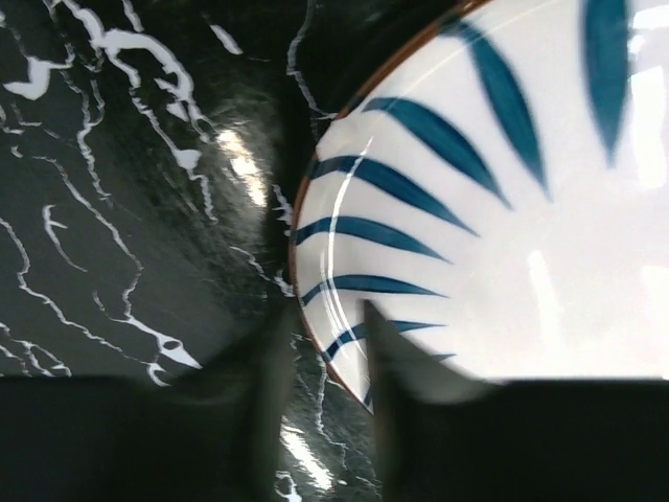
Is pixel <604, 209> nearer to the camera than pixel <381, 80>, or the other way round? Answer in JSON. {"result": "pixel <381, 80>"}
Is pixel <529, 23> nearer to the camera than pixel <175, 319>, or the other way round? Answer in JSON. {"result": "pixel <529, 23>"}
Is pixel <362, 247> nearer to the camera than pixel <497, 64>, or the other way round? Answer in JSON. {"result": "pixel <497, 64>"}
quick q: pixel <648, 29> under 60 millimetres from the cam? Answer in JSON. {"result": false}
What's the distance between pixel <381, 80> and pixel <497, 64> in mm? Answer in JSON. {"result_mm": 36}
